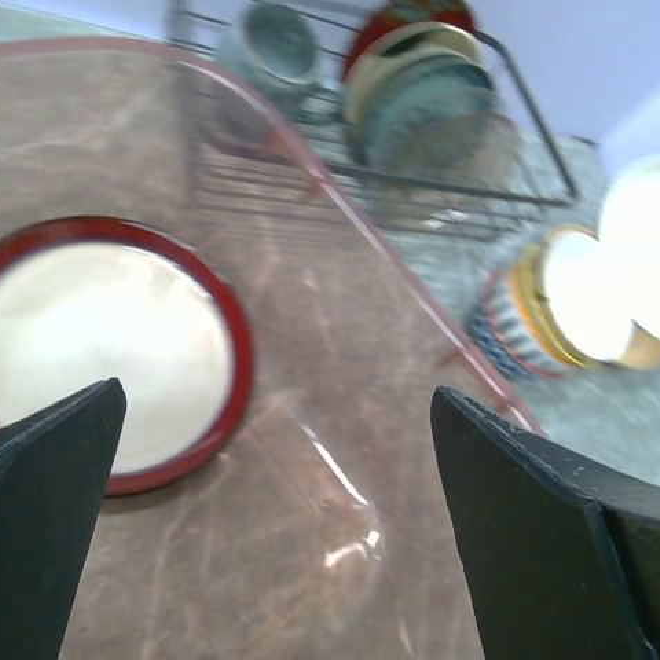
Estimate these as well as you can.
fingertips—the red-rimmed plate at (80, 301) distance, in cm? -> About 26.1 cm.
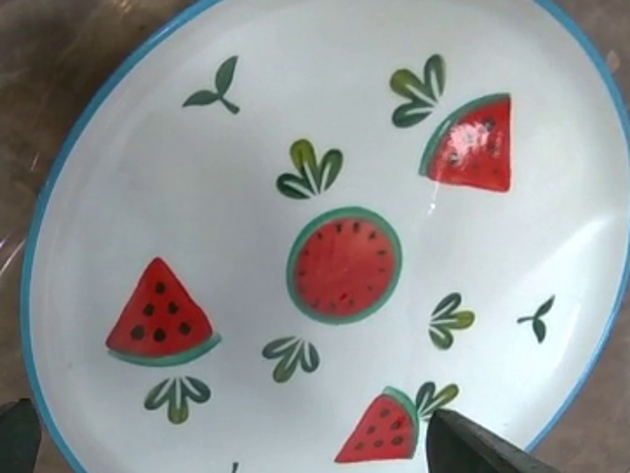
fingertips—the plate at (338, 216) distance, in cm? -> About 9.1 cm.
